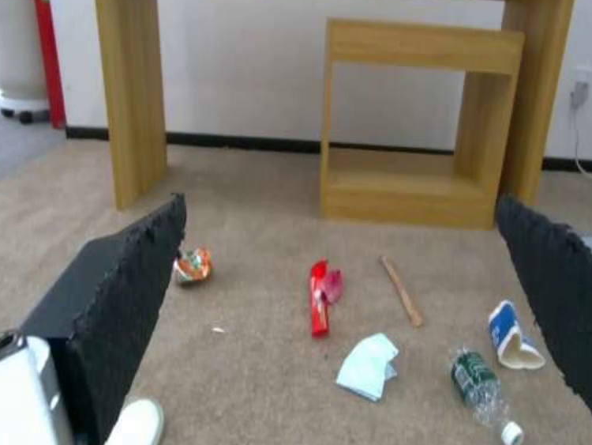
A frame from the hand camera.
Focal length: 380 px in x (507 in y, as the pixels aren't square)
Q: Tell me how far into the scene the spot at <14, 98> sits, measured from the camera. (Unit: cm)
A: Roughly 202.8 centimetres.
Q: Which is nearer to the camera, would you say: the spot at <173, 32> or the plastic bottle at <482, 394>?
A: It looks like the plastic bottle at <482, 394> is nearer.
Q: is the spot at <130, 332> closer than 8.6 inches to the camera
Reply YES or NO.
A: YES
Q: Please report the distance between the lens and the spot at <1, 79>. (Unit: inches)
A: About 79.1 inches.
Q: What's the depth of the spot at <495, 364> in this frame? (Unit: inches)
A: Roughly 30.1 inches.
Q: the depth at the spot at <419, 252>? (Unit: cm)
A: It's about 111.0 centimetres away.
